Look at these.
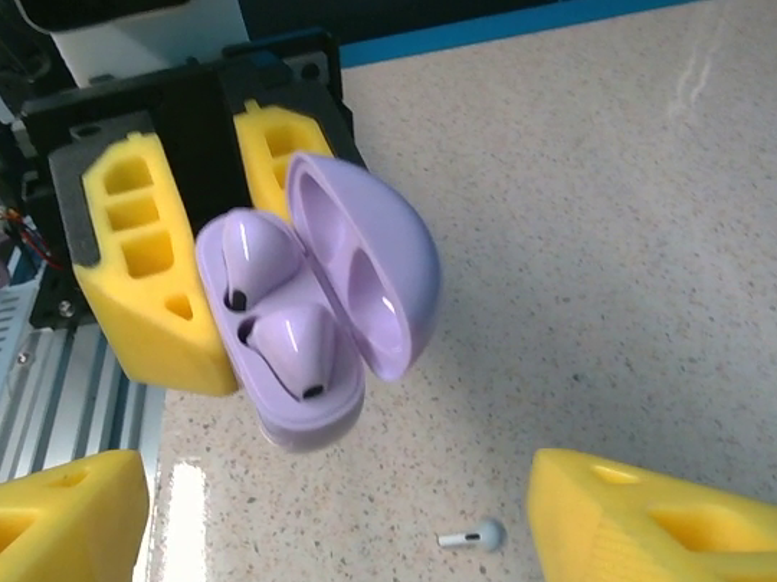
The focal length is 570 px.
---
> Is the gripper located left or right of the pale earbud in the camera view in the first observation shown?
right
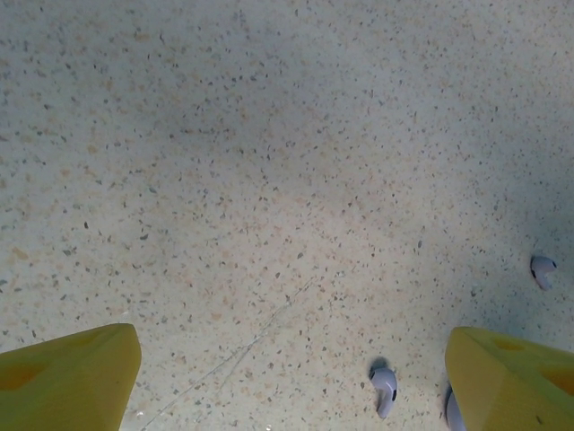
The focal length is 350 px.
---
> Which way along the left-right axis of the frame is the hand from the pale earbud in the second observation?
left
